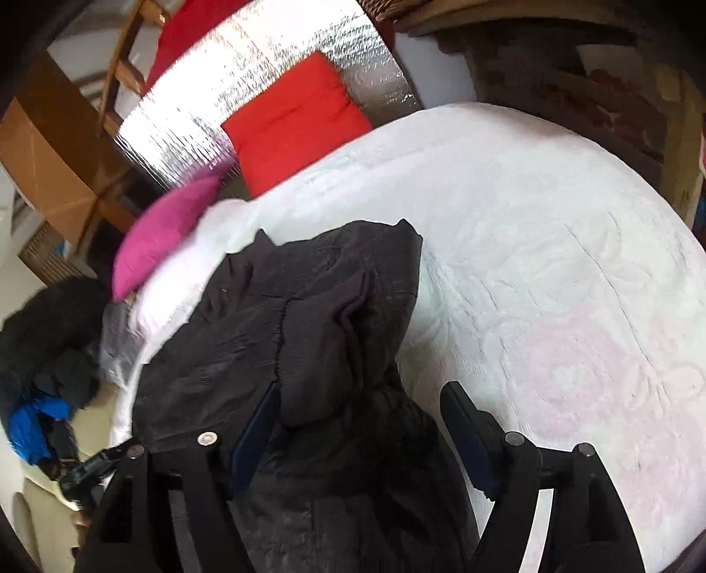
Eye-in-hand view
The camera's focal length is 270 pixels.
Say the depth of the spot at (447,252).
0.205 meters

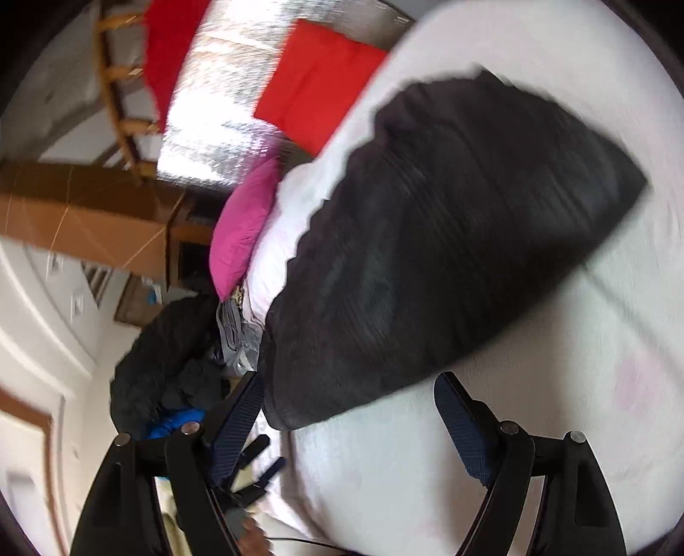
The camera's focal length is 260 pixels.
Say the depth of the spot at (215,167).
0.863 meters

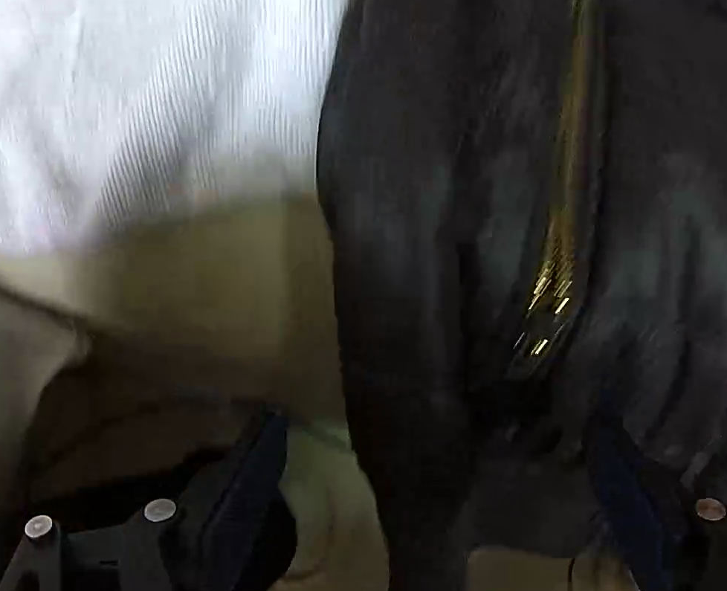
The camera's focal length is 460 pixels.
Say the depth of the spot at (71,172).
0.130 meters

